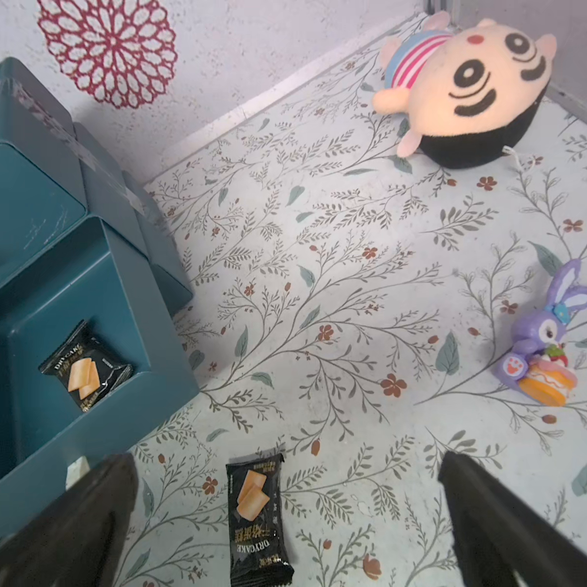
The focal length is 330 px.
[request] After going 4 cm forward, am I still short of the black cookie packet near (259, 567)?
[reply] Yes.
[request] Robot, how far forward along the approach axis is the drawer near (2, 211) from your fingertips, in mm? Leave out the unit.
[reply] 180
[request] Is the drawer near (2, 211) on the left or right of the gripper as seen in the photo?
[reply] left
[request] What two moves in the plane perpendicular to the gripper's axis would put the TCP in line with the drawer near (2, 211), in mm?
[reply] left 216 and up 26
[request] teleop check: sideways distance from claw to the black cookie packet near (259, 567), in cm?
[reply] left 2.1
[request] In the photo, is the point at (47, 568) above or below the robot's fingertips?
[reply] Below.
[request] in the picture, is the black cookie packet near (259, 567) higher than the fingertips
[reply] No.
